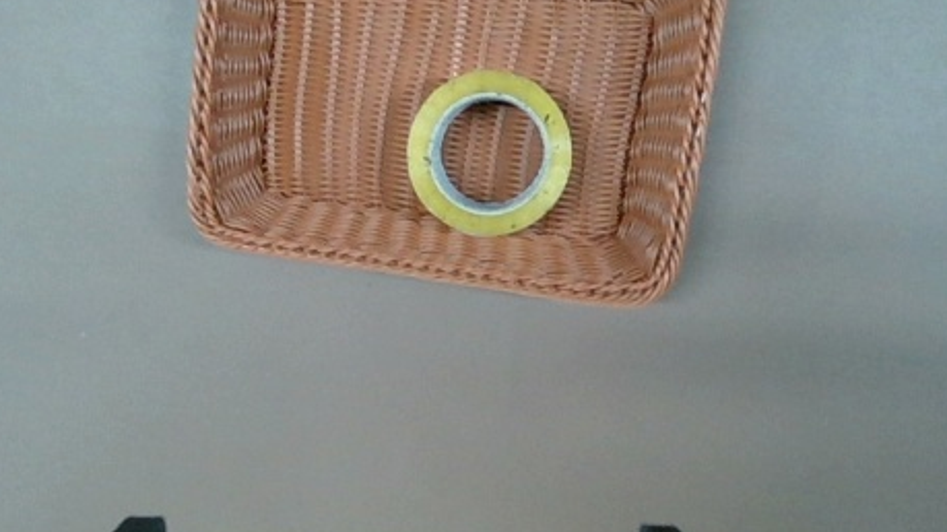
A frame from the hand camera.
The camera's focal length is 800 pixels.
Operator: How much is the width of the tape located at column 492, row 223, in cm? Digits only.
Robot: 11.7
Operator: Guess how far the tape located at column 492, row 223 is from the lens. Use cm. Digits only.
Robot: 58.4
